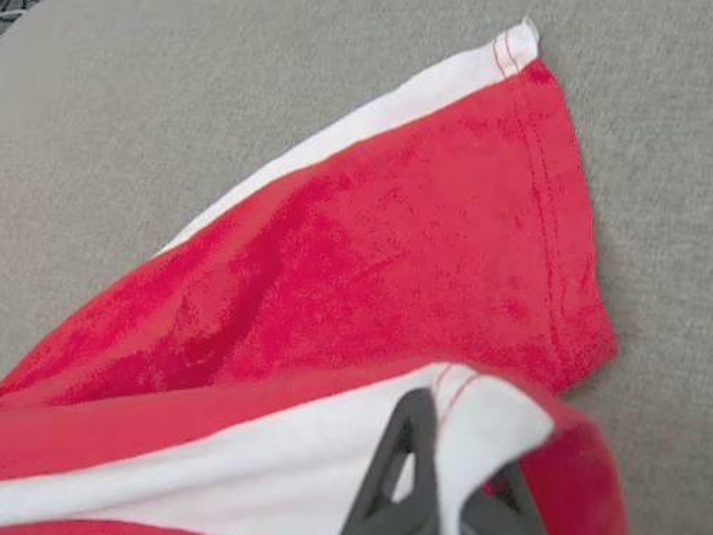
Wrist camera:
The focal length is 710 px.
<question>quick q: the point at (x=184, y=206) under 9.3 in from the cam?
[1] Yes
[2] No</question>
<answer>2</answer>
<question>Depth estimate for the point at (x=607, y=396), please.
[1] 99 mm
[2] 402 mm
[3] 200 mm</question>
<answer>3</answer>
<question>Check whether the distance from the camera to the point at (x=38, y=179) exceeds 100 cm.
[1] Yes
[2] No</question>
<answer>2</answer>
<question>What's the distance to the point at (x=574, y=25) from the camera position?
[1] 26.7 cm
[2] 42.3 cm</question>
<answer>1</answer>
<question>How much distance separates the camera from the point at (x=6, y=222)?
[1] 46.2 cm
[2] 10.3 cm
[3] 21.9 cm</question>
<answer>1</answer>
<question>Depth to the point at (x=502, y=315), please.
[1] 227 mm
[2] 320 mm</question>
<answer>1</answer>
